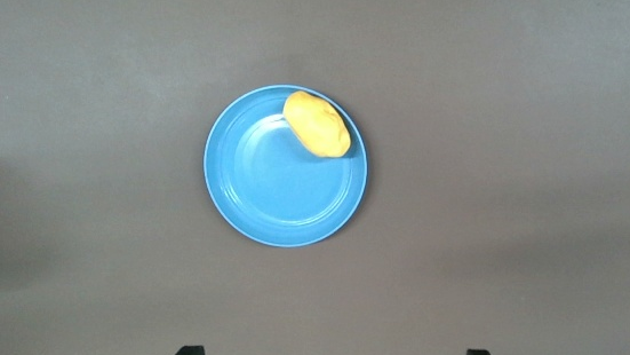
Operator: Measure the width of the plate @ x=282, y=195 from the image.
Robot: Approximately 7.8 inches.
